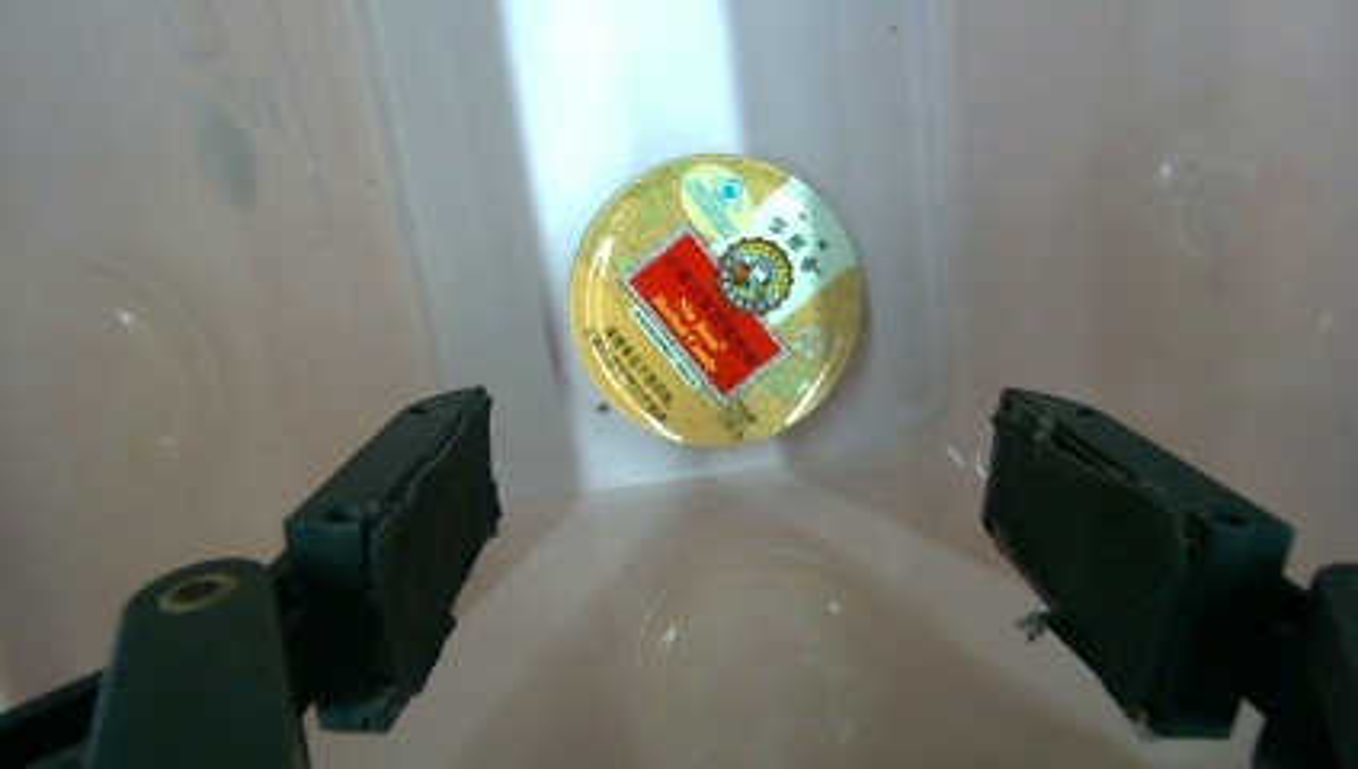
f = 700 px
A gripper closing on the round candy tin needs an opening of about 6.8 centimetres.
